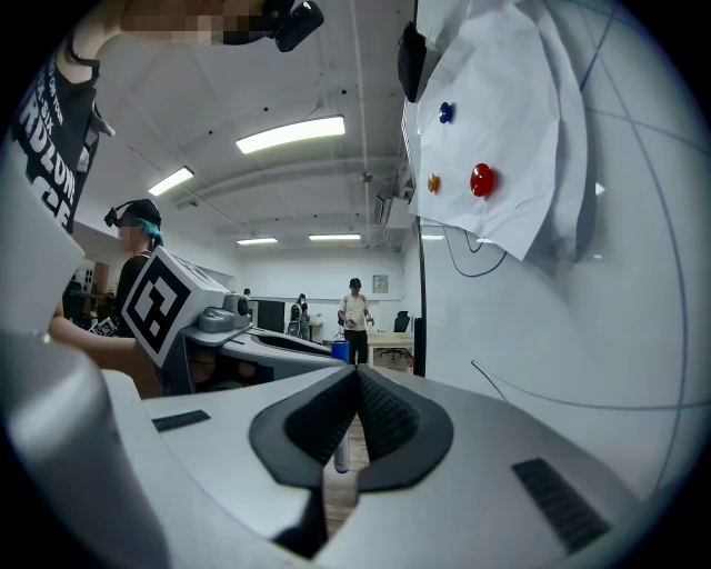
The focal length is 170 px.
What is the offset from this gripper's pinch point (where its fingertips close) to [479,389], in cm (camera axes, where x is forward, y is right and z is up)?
(1.5, 12.1, -4.7)

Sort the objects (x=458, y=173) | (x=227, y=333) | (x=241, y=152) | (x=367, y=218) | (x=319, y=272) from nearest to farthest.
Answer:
(x=227, y=333), (x=458, y=173), (x=241, y=152), (x=367, y=218), (x=319, y=272)

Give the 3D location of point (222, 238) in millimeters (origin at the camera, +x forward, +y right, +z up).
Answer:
(4338, -4219, 1400)

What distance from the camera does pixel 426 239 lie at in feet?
0.989

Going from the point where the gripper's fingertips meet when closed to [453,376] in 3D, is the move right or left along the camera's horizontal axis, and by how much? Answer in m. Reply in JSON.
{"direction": "right", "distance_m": 0.126}

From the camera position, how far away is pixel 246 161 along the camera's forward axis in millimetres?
2185

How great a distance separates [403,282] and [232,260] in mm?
5326

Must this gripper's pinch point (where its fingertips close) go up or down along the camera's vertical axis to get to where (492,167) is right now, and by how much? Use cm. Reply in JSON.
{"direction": "up", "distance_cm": 15.0}

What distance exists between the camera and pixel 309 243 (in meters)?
4.405

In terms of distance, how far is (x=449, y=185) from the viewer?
0.615 feet

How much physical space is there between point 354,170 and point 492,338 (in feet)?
9.899

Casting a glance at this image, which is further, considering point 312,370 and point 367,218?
point 367,218

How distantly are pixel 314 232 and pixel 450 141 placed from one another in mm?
4309

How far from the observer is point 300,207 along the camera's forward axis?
137.60 inches

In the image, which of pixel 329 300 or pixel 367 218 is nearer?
pixel 367 218

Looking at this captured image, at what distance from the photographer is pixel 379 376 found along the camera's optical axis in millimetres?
89

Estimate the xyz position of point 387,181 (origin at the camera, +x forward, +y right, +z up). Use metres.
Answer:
(2.523, 0.488, 1.685)

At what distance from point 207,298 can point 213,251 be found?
19.307 feet

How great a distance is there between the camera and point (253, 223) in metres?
4.146

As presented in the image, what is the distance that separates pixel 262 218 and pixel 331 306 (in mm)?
3016

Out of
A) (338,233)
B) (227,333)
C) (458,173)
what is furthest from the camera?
(338,233)

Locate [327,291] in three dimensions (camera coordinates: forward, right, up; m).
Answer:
(4.480, -0.824, -0.233)

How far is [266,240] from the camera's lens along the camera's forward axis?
3987mm

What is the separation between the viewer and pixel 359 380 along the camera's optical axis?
98 millimetres

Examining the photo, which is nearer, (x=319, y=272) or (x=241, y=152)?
(x=241, y=152)

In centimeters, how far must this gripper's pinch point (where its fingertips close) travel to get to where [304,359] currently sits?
3.1

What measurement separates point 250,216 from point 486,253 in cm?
494.8
